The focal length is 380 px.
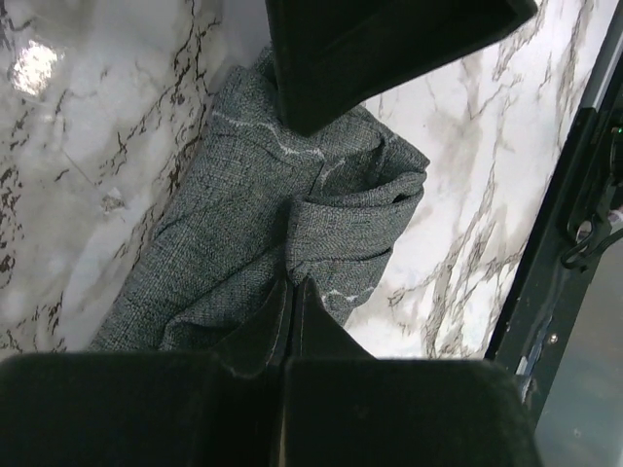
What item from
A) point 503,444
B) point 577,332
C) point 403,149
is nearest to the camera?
point 503,444

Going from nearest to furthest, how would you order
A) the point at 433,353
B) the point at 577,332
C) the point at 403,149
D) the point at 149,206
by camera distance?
the point at 149,206, the point at 403,149, the point at 433,353, the point at 577,332

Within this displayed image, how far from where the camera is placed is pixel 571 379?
408 millimetres

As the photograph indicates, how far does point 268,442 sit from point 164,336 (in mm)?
79

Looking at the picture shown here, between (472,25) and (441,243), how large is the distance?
0.15m

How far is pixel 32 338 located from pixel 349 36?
0.13 meters

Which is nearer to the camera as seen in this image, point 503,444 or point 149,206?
point 503,444

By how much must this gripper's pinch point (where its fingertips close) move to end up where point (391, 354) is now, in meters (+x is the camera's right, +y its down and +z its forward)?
(0.052, 0.049, 0.073)

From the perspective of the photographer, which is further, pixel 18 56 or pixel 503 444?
pixel 18 56

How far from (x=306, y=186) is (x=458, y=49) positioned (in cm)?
7.2

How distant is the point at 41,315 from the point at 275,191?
86 millimetres

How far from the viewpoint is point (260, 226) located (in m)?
0.14

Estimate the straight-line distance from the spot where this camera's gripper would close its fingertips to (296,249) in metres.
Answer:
0.02

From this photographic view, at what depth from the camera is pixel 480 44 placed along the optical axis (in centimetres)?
9.2

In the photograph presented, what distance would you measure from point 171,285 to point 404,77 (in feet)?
0.32

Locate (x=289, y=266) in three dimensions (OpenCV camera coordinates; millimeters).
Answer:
(-9, 10, 141)

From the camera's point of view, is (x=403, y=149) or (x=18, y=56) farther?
(x=403, y=149)

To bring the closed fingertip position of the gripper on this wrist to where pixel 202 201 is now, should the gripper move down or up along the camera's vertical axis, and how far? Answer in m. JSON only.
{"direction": "up", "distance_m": 0.031}

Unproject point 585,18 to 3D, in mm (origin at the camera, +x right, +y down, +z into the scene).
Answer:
(206, -166, 286)

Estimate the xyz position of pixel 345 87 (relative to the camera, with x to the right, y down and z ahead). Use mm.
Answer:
(9, -46, 116)

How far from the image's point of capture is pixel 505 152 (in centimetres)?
25.5

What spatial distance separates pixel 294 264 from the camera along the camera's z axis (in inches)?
5.55

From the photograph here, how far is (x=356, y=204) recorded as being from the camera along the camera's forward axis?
0.468 ft

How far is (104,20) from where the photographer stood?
4.47 inches

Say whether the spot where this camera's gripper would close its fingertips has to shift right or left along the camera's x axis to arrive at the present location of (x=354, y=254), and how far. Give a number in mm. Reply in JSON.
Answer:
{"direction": "right", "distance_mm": 23}

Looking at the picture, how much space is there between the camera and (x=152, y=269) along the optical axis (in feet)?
0.42

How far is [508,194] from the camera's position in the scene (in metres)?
0.27
